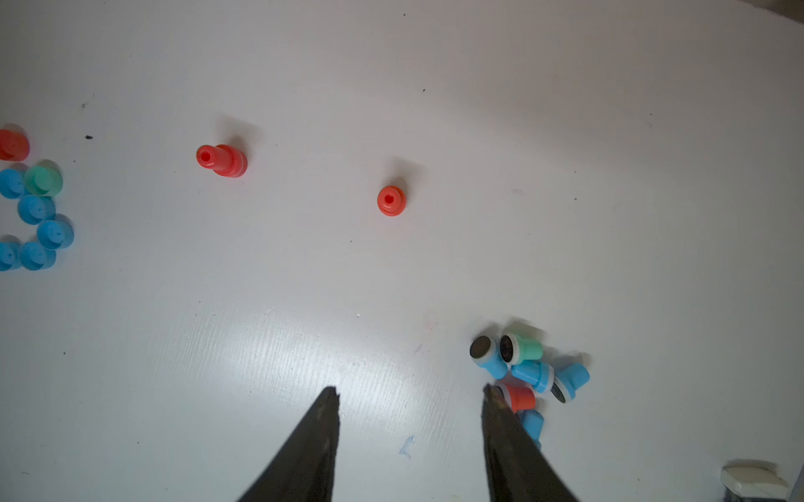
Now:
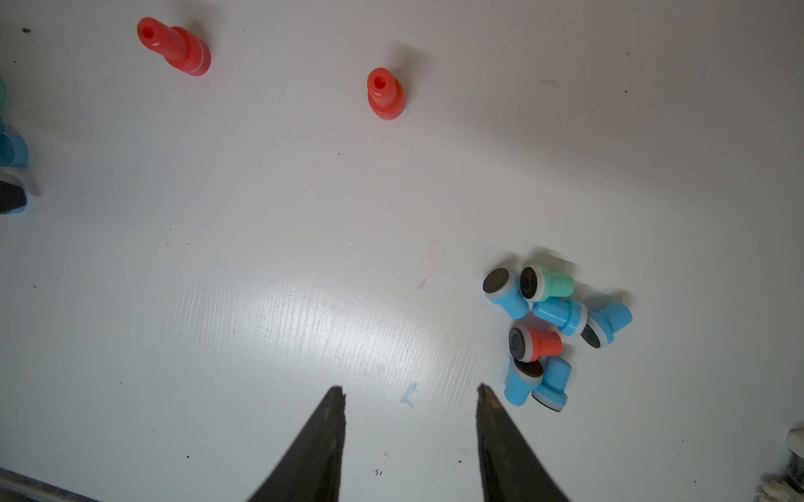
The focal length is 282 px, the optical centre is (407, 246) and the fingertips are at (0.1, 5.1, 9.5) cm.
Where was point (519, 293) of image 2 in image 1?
[499, 357]
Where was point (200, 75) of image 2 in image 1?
[237, 177]
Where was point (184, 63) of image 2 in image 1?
[228, 172]
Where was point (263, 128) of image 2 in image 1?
[288, 221]
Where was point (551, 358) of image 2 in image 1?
[527, 411]
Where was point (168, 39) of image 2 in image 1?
[219, 158]
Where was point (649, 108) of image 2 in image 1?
[594, 210]
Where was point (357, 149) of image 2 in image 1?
[366, 239]
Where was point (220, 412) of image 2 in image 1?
[231, 468]
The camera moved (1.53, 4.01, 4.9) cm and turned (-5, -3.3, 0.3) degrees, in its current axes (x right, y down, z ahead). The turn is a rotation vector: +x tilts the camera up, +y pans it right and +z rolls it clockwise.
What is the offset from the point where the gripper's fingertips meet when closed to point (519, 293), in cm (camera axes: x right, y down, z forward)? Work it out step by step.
Same point in image 1: (499, 357)
Lens distortion: small, but non-square pixels can throw off triangulation
Estimated depth ≈ 21.9 cm
Right of the camera ≈ 8.7 cm
Down from the camera ≈ 3.4 cm
From the fingertips = (right, down, depth) − fingertips = (8.7, 3.4, 21.9) − (0.1, 5.1, 9.5) = (8.6, -1.7, 12.4) cm
Between the fingers? no
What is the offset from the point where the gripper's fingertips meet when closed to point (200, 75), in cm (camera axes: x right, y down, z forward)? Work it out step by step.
Same point in image 1: (237, 177)
Lens distortion: small, but non-square pixels can throw off triangulation
Estimated depth ≈ 21.6 cm
Right of the camera ≈ -15.9 cm
Down from the camera ≈ -12.2 cm
From the fingertips = (right, down, depth) − fingertips = (-15.9, -12.2, 21.6) − (0.1, 5.1, 9.5) = (-16.0, -17.3, 12.1) cm
Between the fingers? no
